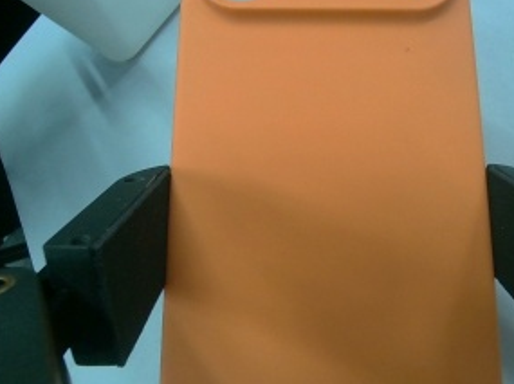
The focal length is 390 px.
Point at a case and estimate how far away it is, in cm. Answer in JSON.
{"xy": [327, 150], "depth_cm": 9.1}
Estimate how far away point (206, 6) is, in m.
0.092
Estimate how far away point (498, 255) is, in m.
0.088
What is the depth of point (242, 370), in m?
0.084
